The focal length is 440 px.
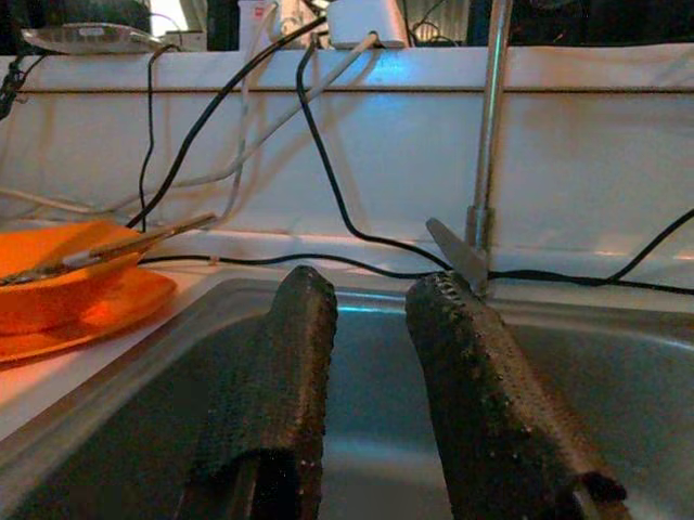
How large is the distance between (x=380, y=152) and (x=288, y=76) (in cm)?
12.2

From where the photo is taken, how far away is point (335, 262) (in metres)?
0.50

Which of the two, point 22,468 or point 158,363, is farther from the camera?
point 158,363

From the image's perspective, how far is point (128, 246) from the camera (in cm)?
36.0

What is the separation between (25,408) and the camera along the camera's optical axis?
0.27 m

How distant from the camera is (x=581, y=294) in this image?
1.443 feet

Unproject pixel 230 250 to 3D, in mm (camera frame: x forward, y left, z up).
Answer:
(527, 134, 6)

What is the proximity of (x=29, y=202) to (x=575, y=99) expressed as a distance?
0.66 m

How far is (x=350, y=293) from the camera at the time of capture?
44.0 cm

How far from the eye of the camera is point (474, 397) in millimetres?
66

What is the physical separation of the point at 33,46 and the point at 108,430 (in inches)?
18.25

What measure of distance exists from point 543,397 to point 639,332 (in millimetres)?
393

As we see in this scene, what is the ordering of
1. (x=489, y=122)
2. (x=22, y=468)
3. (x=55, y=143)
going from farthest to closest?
(x=55, y=143) > (x=489, y=122) > (x=22, y=468)

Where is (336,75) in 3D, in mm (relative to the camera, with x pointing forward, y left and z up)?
(395, 4, 164)

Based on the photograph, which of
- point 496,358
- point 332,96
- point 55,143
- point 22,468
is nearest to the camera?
point 496,358

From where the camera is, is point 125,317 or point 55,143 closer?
point 125,317

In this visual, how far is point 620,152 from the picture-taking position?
0.42 metres

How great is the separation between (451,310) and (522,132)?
410 millimetres

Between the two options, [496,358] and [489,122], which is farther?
[489,122]

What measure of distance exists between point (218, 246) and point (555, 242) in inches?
15.15

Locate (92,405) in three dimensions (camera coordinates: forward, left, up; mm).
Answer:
(270, 154, -93)

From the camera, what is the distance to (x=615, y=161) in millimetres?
425

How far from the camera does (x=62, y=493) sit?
23.0cm
